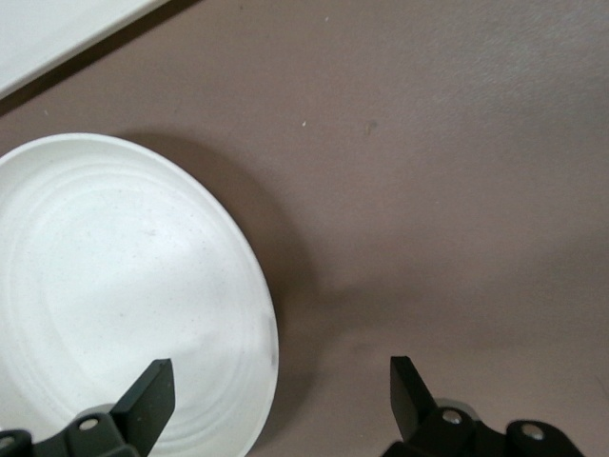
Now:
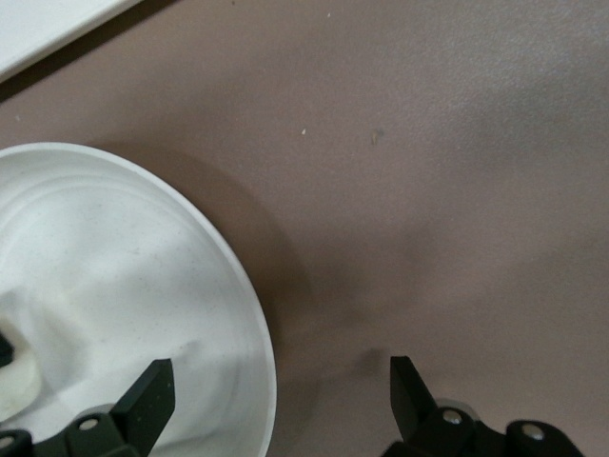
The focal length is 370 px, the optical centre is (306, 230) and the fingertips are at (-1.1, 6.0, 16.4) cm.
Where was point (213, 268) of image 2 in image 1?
[223, 250]
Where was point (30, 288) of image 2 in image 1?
[56, 267]
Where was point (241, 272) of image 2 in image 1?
[251, 257]
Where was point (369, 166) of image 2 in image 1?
[363, 154]
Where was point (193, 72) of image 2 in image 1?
[205, 70]
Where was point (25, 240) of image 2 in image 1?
[51, 223]
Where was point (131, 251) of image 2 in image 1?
[148, 233]
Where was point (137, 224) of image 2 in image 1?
[153, 208]
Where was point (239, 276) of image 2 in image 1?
[249, 261]
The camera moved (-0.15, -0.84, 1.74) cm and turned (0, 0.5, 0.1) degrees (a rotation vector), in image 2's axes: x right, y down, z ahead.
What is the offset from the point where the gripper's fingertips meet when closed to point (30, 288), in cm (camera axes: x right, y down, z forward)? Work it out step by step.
Match in image 1: (56, 267)
Lens distortion: small
With the camera's turn undone = (56, 267) rotated by (0, -0.5, -0.1) degrees = (51, 268)
Parallax in x = 51 - 30 = 21 px
Pixels from centre = 51 - 306 = -255 px
Depth = (focal length · move right - pixels from centre · move ahead) / parallax = (370 · (-0.15) - (-255) · 1.74) / 21 = (-55.5 - (-443.7)) / 21 = 388.2 / 21 = 18.5 cm
Right of the camera ≈ -14.0 cm
Down from the camera ≈ 2.9 cm
Offset = (right, down, depth) - fingertips = (-14.0, 2.9, 18.5) - (-1.1, 6.0, 16.4) = (-12.9, -3.1, 2.1) cm
Between the fingers? no
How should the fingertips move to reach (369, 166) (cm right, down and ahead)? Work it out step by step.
Match in image 1: (363, 154)
Lens distortion: small
With the camera's turn undone = (363, 154) rotated by (0, -0.5, -0.1) degrees = (360, 154)
Parallax in y = 154 - 166 = -12 px
Pixels from centre = 154 - 230 = -76 px
Depth = (focal length · move down - pixels from centre · move ahead) / parallax = (370 · (-0.84) - (-76) · 1.74) / (-12) = (-310.8 - (-132.24)) / (-12) = -178.56 / (-12) = 14.9 cm
Right of the camera = (x - centre x) · depth / focal length = (369 - 306) · 14.9 / 370 = 2.5 cm
Down from the camera = (y - centre y) · depth / focal length = (166 - 230) · 14.9 / 370 = -2.6 cm
Offset = (right, down, depth) - fingertips = (2.5, -2.6, 14.9) - (-1.1, 6.0, 16.4) = (3.6, -8.6, -1.5) cm
Between the fingers? no
